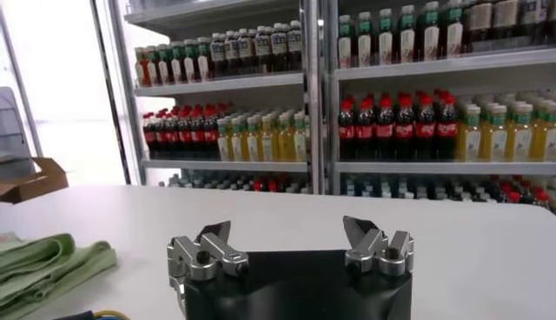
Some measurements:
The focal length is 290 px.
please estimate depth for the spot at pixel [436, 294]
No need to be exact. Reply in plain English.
About 33 centimeters.

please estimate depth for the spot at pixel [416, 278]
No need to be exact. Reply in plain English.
About 36 centimeters.

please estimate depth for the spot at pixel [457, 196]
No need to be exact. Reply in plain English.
About 108 centimeters.

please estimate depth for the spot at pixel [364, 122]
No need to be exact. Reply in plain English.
About 108 centimeters.

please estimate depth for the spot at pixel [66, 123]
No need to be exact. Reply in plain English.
About 241 centimeters.

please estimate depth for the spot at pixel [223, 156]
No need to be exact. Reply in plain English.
About 129 centimeters.

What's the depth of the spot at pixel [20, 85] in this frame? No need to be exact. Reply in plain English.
Depth: 242 centimeters.

